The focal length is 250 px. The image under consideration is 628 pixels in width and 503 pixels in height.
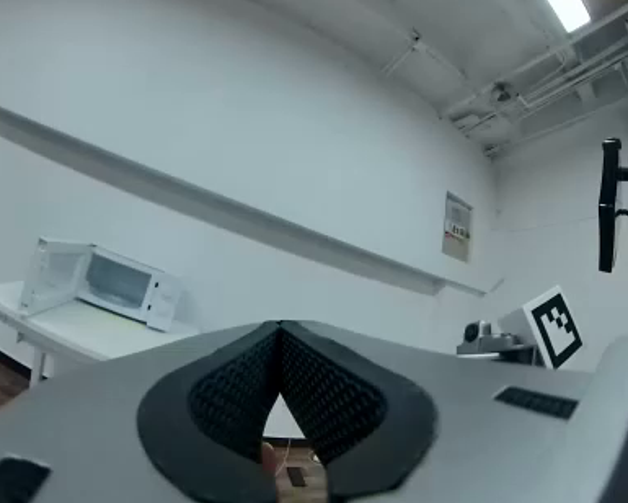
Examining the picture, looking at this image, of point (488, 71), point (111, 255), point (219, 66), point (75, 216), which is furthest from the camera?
point (488, 71)

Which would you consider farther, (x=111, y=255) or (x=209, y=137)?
(x=209, y=137)

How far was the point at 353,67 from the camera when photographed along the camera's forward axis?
1709mm

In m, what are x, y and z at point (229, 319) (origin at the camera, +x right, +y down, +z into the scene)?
(-0.482, 0.407, 1.387)

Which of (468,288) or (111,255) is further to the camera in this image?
(468,288)

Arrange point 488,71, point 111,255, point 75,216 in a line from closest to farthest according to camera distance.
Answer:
point 111,255, point 75,216, point 488,71

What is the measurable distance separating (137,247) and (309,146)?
3.983ft

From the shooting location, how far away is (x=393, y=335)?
1914 mm

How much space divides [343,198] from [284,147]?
503 millimetres

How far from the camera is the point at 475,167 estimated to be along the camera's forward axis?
239.8cm

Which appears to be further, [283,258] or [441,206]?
[441,206]

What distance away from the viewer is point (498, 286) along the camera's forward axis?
7.729 feet

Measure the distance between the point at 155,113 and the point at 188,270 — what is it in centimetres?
92.8

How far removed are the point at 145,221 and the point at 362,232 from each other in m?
1.348

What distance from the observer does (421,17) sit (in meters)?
1.350

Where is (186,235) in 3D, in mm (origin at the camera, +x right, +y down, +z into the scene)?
(-722, -71, 1290)

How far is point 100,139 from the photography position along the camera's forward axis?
36.54 inches

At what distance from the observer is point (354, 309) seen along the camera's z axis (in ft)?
5.782

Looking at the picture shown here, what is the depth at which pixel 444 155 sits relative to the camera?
214.0 cm

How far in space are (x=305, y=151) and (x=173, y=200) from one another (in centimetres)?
87.4

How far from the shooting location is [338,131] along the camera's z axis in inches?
62.84

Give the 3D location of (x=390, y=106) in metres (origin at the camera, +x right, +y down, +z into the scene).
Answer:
(0.694, -1.204, 1.858)

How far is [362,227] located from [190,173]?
3.708 ft
